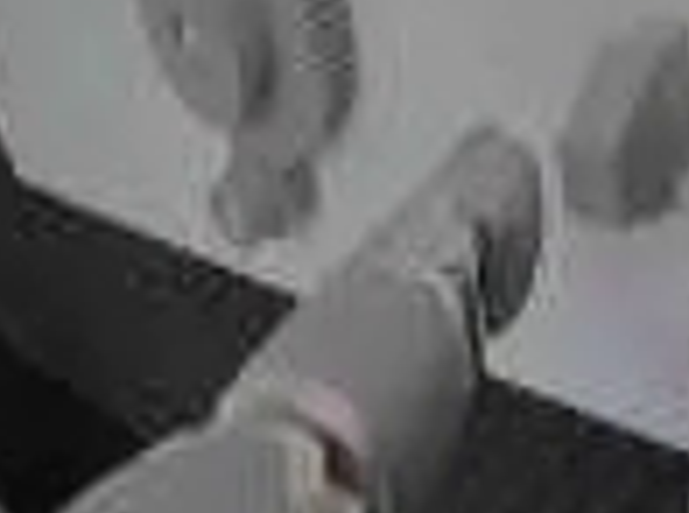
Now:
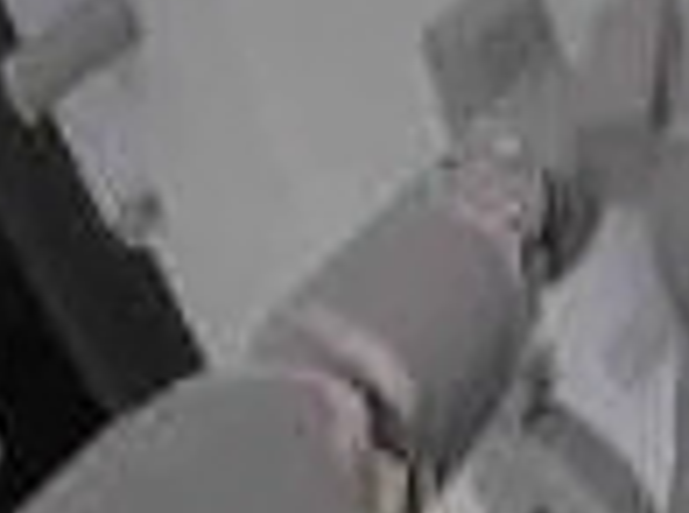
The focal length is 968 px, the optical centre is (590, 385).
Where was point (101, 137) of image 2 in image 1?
out of view
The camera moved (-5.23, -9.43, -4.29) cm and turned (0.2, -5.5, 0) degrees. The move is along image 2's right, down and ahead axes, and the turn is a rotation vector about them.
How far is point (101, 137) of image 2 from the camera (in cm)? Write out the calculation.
Same point in image 1: out of view, so can't triangulate
Estimated depth ≈ 30.1 cm
